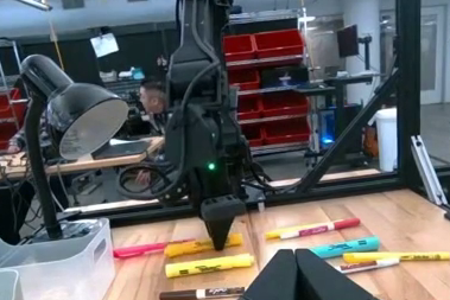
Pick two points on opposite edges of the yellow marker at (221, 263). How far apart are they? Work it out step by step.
Physical size ≈ 12.2 cm
Opposite edges: (165, 271), (253, 259)
Size in pixels = sqrt((253 - 165)^2 + (271 - 259)^2) = 89 px
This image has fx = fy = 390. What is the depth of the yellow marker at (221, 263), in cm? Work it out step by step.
Depth = focal length * physical size / size in pixels = 390 * 12.2 / 89 = 53.5 cm
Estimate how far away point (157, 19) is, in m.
4.369
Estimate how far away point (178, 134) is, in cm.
47.2
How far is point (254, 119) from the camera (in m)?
4.399
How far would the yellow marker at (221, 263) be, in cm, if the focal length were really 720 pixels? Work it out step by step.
Depth = focal length * physical size / size in pixels = 720 * 12.2 / 89 = 98.7 cm
